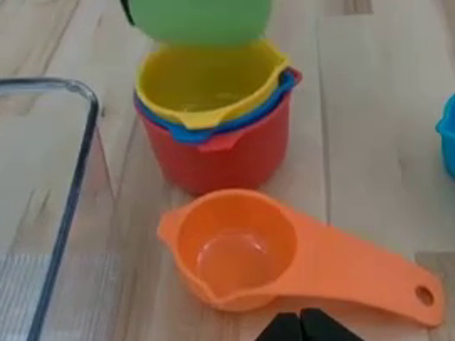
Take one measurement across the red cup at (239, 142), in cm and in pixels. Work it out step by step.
Actual size ≈ 7.2 cm
Opposite edges: (154, 151), (288, 138)
Size in the image = √((288 - 154)² + (151 - 138)²) = 135 px
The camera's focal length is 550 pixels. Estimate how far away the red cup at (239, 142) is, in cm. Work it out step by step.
Distance = focal length × actual size / size in the image = 550 × 7.2 / 135 = 29.3 cm
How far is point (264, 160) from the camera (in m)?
0.29
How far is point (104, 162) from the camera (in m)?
0.33
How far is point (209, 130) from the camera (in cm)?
25.8
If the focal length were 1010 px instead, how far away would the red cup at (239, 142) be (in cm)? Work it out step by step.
Distance = focal length × actual size / size in the image = 1010 × 7.2 / 135 = 53.9 cm
